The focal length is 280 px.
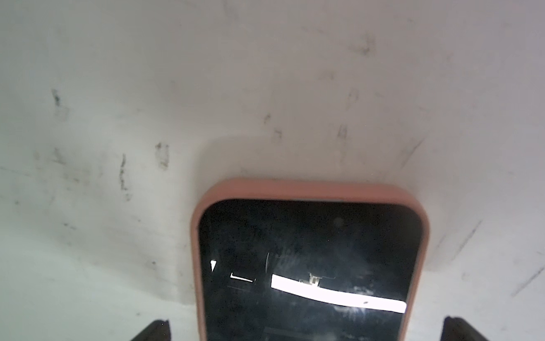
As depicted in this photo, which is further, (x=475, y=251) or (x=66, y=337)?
(x=66, y=337)

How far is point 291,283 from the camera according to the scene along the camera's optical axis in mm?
95

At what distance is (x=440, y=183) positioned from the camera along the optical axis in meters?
0.090

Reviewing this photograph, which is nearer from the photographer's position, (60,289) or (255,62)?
(255,62)

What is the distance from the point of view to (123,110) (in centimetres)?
8.8

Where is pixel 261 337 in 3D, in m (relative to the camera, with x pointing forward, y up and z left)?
(0.103, -0.057, 0.003)

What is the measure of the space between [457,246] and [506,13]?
74 mm

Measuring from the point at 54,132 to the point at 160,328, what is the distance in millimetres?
64

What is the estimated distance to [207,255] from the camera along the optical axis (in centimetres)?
9.1

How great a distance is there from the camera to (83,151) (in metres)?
0.093

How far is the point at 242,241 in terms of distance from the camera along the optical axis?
0.293ft

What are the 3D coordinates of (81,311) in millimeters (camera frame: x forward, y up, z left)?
(113, -49, 70)

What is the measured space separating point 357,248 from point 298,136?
0.039m

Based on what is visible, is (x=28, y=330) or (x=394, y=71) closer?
(x=394, y=71)

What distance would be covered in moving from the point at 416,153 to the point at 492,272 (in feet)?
0.195

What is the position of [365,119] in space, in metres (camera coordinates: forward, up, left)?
(0.085, 0.015, -0.029)

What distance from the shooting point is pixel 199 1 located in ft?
0.255

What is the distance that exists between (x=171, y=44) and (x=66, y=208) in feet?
0.200

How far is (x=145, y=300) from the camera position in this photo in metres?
0.112

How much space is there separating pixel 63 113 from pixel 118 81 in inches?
0.74

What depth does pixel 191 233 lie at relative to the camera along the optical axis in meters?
0.089
